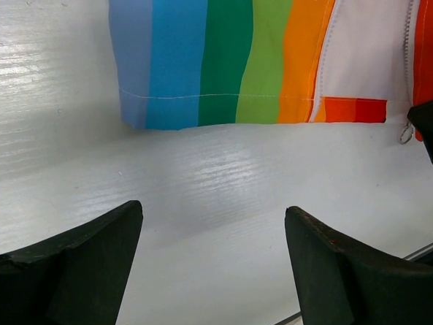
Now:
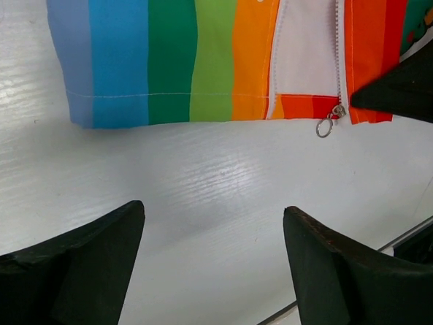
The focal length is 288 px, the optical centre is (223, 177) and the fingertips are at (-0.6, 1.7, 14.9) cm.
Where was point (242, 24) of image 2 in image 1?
[295, 22]
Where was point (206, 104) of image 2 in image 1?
[253, 106]
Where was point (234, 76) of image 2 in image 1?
[281, 76]
